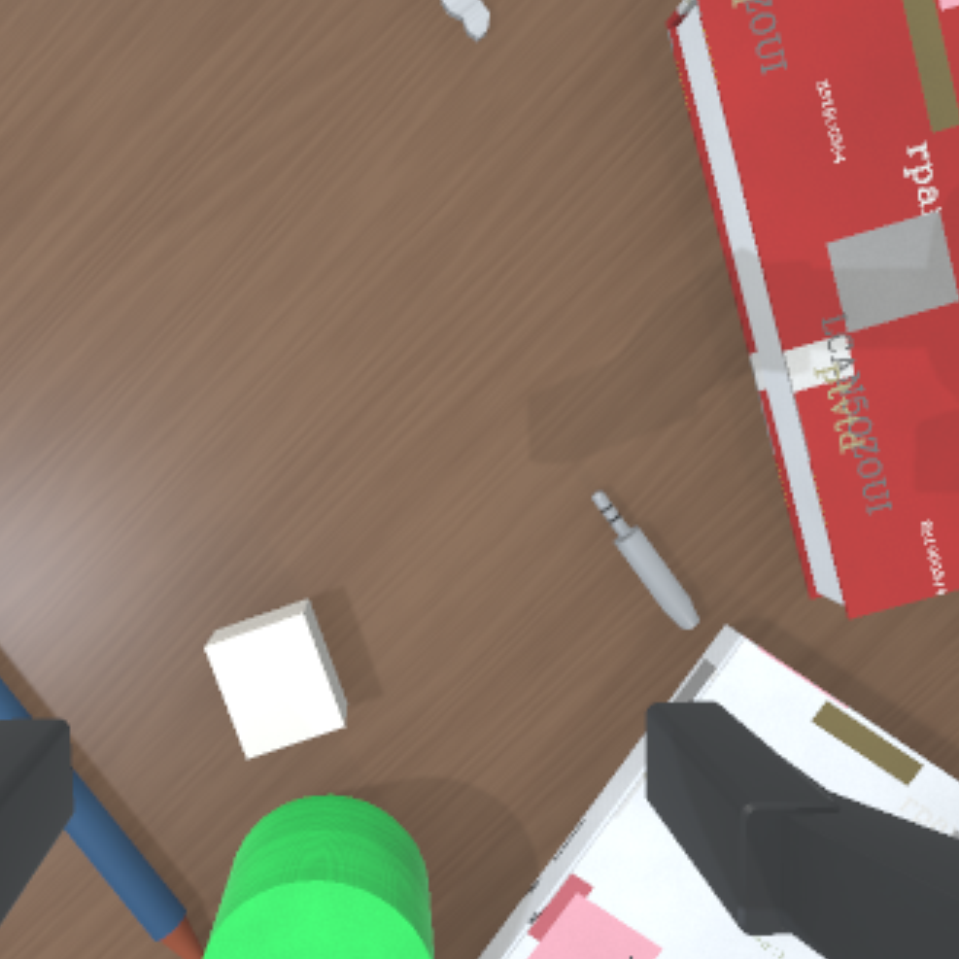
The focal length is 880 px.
### I want to know the distance between the gripper fingertips and the block near (278, 680). Round it. Don't use digits.
Eleven centimetres.

### Do you know how far the fingertips are from the cylinder near (322, 951)? Round it. Don't use digits.
Twelve centimetres.

### Is the closest approach of the TCP's axis to pixel (730, 421) within 4 centimetres?
Nope.

### Given the gripper's current pointing direction, how far ahead of the fingertips is the plug near (648, 566)? Round it. Don't use digits.
Eleven centimetres.

### can u tell if the plug near (648, 566) is left or right of gripper
Right.

